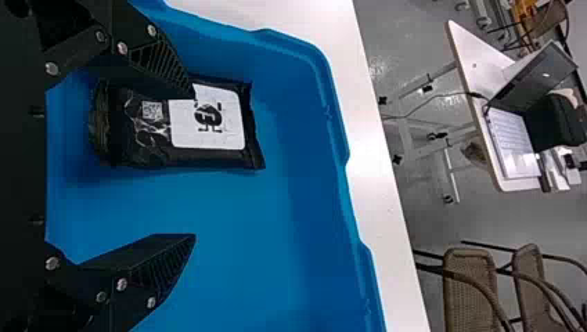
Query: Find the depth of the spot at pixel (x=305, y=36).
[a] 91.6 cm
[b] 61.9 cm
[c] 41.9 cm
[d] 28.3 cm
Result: c
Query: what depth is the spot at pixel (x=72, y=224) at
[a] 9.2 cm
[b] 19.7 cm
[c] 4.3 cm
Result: b
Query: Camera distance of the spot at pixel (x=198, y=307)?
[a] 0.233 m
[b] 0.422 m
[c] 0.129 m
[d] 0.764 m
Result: a
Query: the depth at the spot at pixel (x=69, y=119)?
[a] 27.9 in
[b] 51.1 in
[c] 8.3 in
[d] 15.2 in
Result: c
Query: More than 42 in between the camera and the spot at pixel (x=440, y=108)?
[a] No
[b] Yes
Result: b
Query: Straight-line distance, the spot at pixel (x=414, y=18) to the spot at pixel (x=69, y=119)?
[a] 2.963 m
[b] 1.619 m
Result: a
